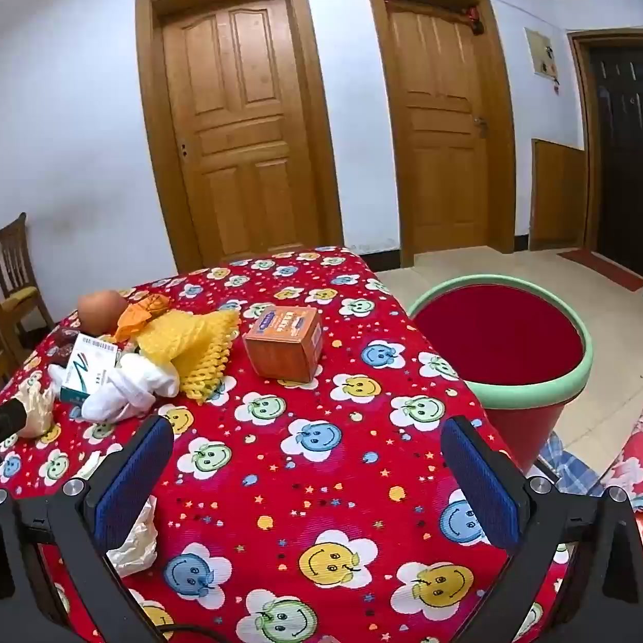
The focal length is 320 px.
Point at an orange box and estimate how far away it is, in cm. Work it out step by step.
Location: (284, 343)
Opposite edges: (243, 338), (321, 346)
Apparent span = sqrt((321 - 243)**2 + (346 - 338)**2) = 78 px
Actual span ~ 6.2 cm
Distance = focal length * actual span / apparent span = 320 * 6.2 / 78 = 25.4 cm
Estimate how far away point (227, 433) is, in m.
0.215
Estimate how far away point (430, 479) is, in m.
0.156
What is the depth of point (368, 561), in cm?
12.2
